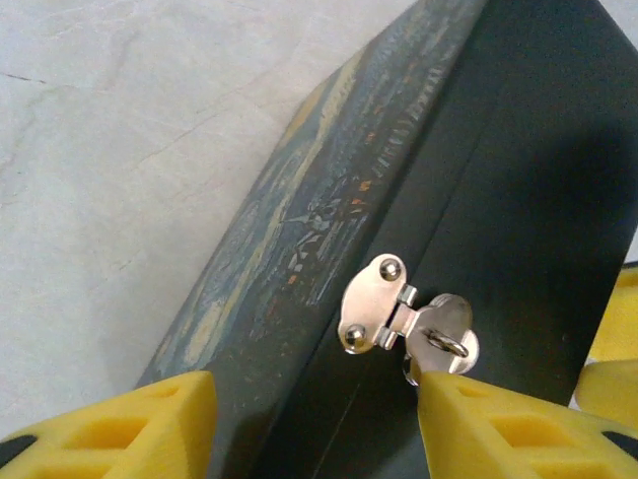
Question: Find the depth of the point at x=424, y=51. (in inches)
Answer: 4.7 inches

Question: Find the distance between the point at x=171, y=35 and the camera. (in inches)
Answer: 9.5 inches

Question: Please tell me whether the point at x=344, y=113 or the point at x=131, y=160 is farther from the camera.
Answer: the point at x=131, y=160

Question: What's the depth of the point at x=557, y=420 in this frame? (in inches)
Answer: 2.6 inches

Question: Which of the point at x=452, y=421 and the point at x=149, y=216 is at the greater distance from the camera?
Answer: the point at x=149, y=216

Question: Can you measure the point at x=344, y=113 to the point at x=452, y=421? (in inches)
Answer: 4.7 inches

